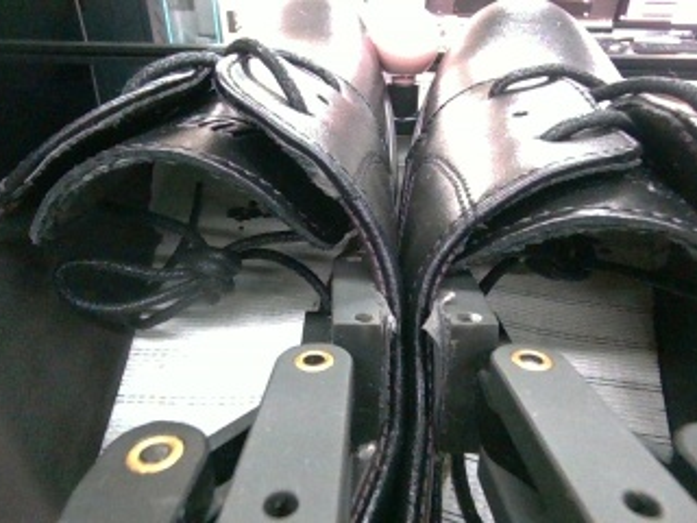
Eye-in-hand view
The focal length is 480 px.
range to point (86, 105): 1.080 m
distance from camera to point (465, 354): 0.084 m
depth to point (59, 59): 0.965 m
